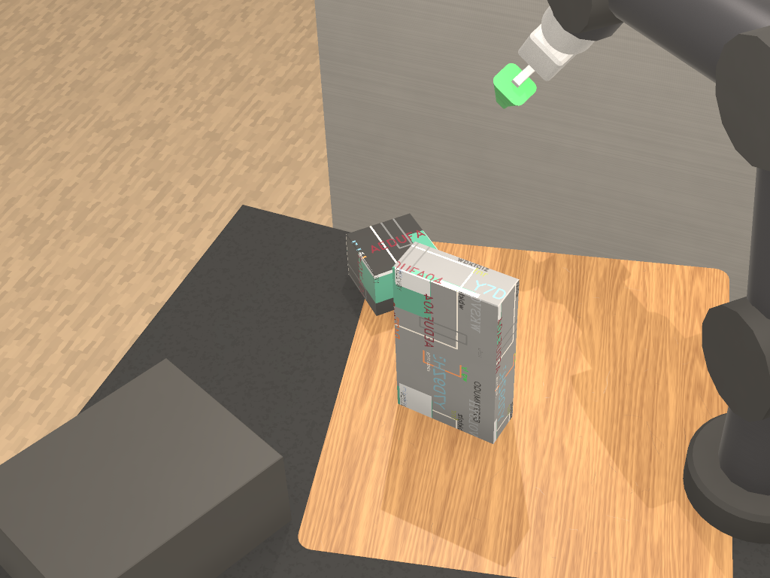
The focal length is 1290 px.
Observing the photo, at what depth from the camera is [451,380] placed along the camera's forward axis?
3.601 ft

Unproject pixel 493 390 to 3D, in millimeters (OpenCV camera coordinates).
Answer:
(90, 85, 1076)

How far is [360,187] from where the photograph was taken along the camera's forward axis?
1603mm

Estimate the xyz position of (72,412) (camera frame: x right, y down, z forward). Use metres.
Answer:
(-0.571, 0.225, 2.360)

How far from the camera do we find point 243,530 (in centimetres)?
102.7

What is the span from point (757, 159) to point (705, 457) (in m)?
0.310

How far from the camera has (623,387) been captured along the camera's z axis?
3.827ft

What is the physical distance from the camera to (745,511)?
1019mm

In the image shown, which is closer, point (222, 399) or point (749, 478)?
point (749, 478)

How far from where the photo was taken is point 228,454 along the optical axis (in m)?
1.018

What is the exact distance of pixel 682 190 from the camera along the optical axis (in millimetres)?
1409

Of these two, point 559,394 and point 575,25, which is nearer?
point 575,25

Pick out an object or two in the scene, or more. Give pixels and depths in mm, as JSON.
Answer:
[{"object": "box", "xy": [455, 340], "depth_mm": 1062}]

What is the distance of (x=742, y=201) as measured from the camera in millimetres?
1387

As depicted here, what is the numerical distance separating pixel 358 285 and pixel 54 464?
37.2 cm

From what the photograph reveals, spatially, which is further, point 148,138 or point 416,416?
point 148,138

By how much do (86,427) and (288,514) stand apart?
0.585 ft

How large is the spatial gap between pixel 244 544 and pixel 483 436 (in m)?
0.230
